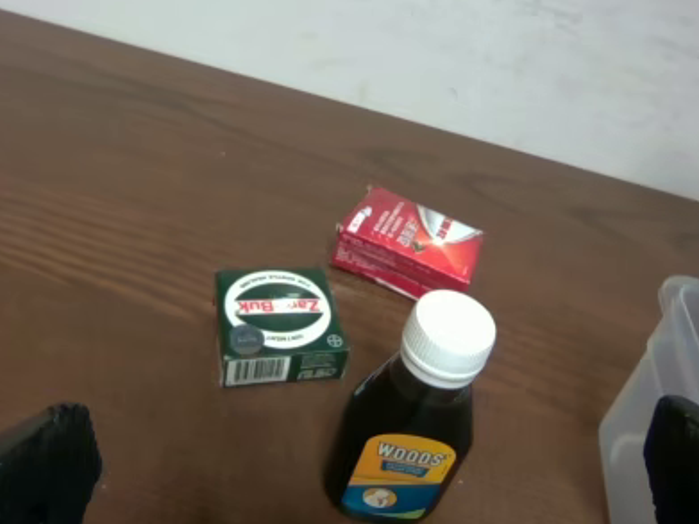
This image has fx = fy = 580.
Q: Which of the two, the dark green Zam-Buk box located at (279, 329) or the white cap located at (451, 329), is longer in real life?
A: dark green Zam-Buk box
Q: For the dark green Zam-Buk box located at (279, 329) to end up at the white cap located at (451, 329), does it shift right or left?
A: right
Q: Toward the dark green Zam-Buk box located at (279, 329): does the white cap located at (451, 329) go closer to the camera or farther from the camera?
A: farther
